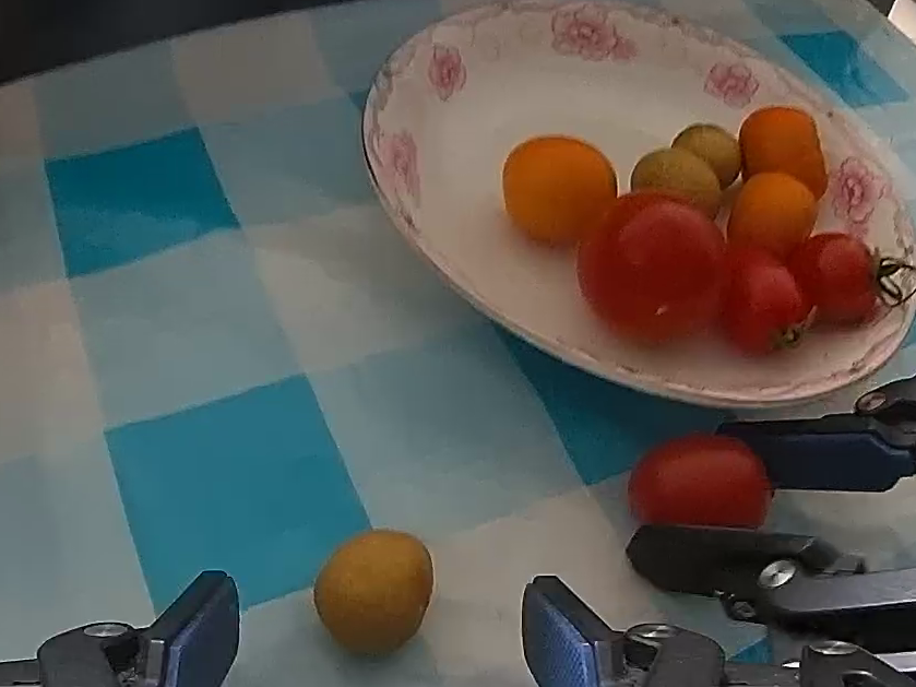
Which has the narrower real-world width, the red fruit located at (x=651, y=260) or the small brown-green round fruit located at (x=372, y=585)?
small brown-green round fruit

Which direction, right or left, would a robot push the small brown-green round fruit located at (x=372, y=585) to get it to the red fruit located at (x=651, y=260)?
right

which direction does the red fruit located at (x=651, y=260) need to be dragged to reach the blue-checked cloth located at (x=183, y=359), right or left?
left

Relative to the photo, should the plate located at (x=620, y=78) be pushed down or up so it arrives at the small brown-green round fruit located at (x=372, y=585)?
down

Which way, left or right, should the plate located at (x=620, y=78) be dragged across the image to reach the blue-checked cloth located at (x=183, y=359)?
left

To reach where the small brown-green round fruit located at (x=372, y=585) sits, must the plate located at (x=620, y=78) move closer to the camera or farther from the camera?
closer

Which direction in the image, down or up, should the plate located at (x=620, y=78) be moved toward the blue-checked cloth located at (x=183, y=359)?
down

